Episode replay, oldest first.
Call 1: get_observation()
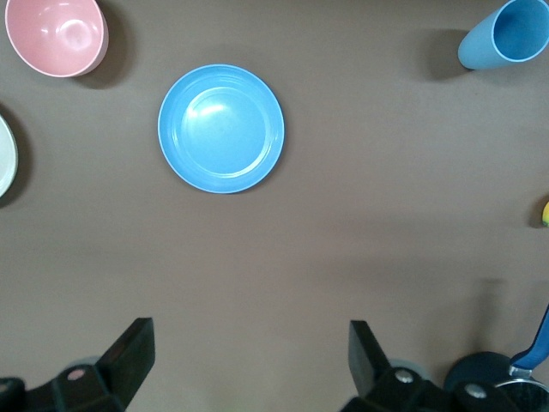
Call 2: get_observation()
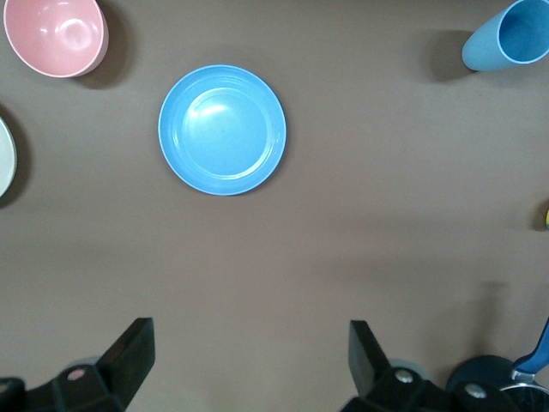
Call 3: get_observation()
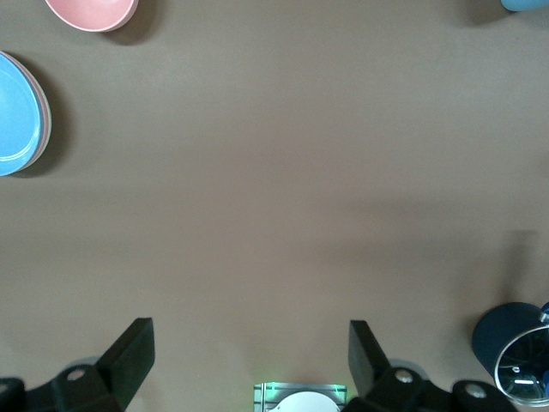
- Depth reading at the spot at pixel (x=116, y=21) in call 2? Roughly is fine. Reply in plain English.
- About 51 cm from the camera.
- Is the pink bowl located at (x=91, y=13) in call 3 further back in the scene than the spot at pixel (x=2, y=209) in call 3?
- no
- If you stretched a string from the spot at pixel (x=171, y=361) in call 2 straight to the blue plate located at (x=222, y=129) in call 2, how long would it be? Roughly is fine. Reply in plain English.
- Straight line: 44 cm.
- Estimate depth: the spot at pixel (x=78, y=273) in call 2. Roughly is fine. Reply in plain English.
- 58 cm from the camera.
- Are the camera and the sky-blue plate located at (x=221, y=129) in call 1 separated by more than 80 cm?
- no
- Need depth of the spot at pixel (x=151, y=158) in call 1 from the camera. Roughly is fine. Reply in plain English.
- Looks like 55 cm.
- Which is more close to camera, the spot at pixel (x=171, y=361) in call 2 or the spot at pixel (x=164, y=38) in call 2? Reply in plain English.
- The spot at pixel (x=164, y=38) in call 2 is nearer.
